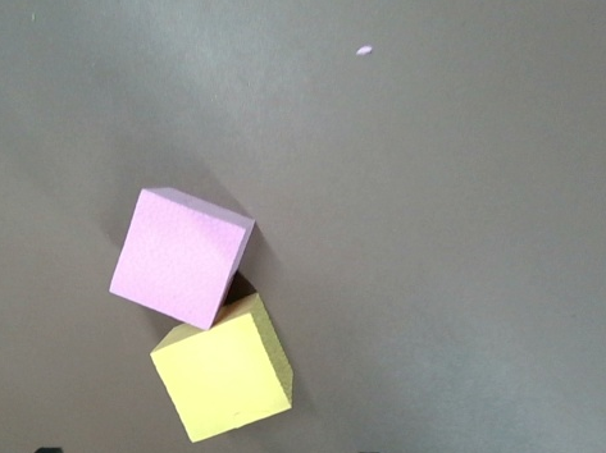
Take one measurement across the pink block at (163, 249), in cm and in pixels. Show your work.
Real size: about 6.1 cm
Edges: (126, 235), (232, 276)
Size in pixels = sqrt((232 - 126)^2 + (276 - 235)^2) = 114 px
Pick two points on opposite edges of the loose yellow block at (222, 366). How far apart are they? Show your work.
Real size: about 6.0 cm
Edges: (207, 331), (249, 424)
Size in pixels = sqrt((249 - 207)^2 + (424 - 331)^2) = 102 px
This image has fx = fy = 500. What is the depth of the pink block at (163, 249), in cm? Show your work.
Depth = focal length * real size / size in pixels = 500 * 6.1 / 114 = 26.8 cm
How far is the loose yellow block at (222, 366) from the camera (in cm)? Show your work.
Depth = focal length * real size / size in pixels = 500 * 6.0 / 102 = 29.4 cm
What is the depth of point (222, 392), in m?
0.283
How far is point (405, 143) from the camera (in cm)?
30.1
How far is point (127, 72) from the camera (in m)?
0.311
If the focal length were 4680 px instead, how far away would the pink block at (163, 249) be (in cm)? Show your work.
Depth = focal length * real size / size in pixels = 4680 * 6.1 / 114 = 250.4 cm
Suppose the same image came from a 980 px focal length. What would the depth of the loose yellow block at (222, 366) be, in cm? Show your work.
Depth = focal length * real size / size in pixels = 980 * 6.0 / 102 = 57.6 cm
